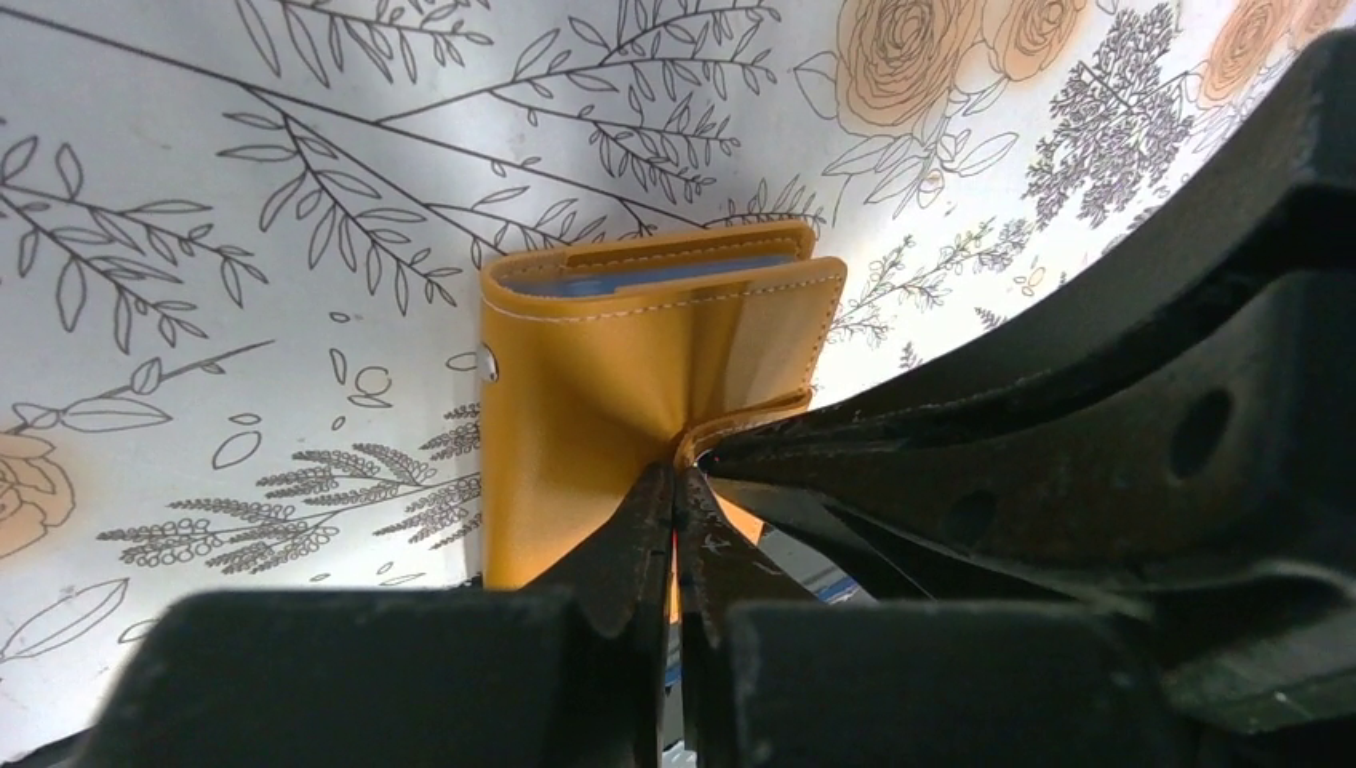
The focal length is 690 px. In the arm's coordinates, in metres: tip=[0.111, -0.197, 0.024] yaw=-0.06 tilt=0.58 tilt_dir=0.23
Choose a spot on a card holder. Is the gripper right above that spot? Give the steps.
Card holder: pixel (651, 335)
Going straight down, the gripper lands at: (632, 429)
Error right in the picture ~ -0.003 m
Error up in the picture ~ 0.039 m
Picture right, in the arm's axes = (cos(yaw), sin(yaw)) = (cos(-0.06), sin(-0.06)) = (0.998, -0.060)
Picture up, in the arm's axes = (-sin(yaw), cos(yaw)) = (0.060, 0.998)
Move = error right * picture right + error up * picture up = -0.003 * (0.998, -0.060) + 0.039 * (0.060, 0.998) = (-0.001, 0.039) m
New position = tip + move = (0.111, -0.197) + (-0.001, 0.039) = (0.110, -0.158) m
Length of the move = sqrt((-0.001)**2 + 0.039**2) = 0.039 m
Lined up (within 0.02 m)? 0.039 >= 0.02, so no
